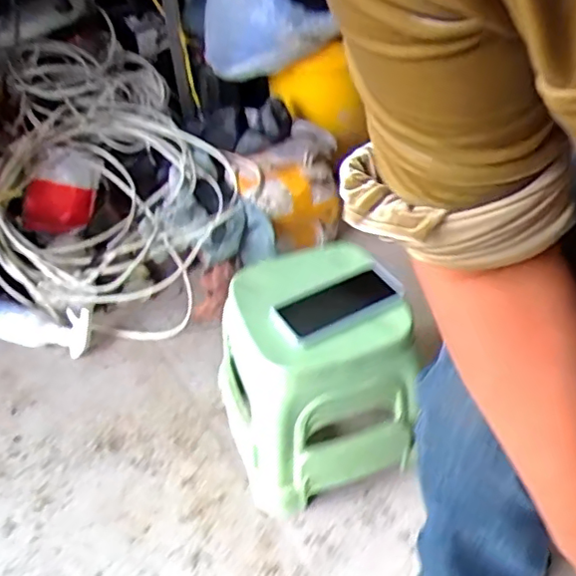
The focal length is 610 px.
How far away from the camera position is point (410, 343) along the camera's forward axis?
30.28 inches

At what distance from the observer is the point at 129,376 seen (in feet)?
3.697

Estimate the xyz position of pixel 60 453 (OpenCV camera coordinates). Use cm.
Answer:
(-38.2, 27.9, 101.6)

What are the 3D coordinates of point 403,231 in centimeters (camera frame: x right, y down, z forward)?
(5.8, -2.8, 30.6)

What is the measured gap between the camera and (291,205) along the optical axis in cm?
119.8

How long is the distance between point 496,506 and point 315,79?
1.058 meters

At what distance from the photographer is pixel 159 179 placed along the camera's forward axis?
52.37 inches

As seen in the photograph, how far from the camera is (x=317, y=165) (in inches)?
49.35

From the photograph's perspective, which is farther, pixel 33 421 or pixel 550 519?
pixel 33 421

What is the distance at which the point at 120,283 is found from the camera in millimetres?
1188

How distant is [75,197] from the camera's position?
1444mm

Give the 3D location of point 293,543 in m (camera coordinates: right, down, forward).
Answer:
(0.008, 0.355, 0.839)

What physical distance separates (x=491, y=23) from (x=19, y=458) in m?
1.049

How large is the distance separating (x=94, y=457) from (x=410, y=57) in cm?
92.1

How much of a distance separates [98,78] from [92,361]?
0.749m

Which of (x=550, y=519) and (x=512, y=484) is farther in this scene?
(x=512, y=484)

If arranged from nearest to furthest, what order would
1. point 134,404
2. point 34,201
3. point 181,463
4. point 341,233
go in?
1. point 181,463
2. point 134,404
3. point 341,233
4. point 34,201

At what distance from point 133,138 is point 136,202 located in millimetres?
225

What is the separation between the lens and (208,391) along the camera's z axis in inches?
41.45

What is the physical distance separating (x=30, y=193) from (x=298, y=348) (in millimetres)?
1099

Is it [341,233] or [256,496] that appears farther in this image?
[341,233]

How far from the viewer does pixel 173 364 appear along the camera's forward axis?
1139 millimetres

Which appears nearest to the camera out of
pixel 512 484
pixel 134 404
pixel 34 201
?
pixel 512 484
